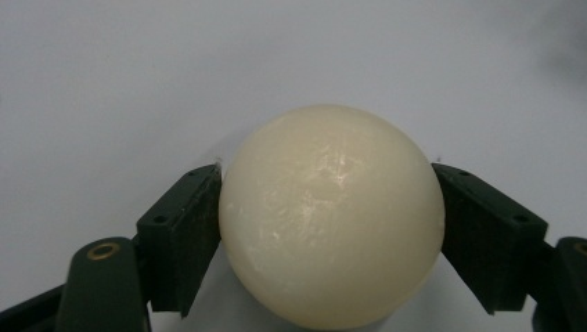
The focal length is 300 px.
1. Which one's further back, the spot at (85,33) or the cream ball near (330,213)?
A. the cream ball near (330,213) B. the spot at (85,33)
B. the spot at (85,33)
2. Is the spot at (21,259) nearer the camera than the spot at (108,100), or is it the reverse?
A. the spot at (108,100) B. the spot at (21,259)
B. the spot at (21,259)
3. What's farther from the viewpoint: the spot at (400,281) or the spot at (449,17)?
A. the spot at (400,281) B. the spot at (449,17)
B. the spot at (449,17)
4. In this picture, how far from the camera is the spot at (439,67)?
A. 297 millimetres B. 150 millimetres C. 38 millimetres D. 76 millimetres
B. 150 millimetres
5. how far away is the spot at (489,114) from the camera in this shot
A. 139 millimetres B. 214 millimetres
A. 139 millimetres
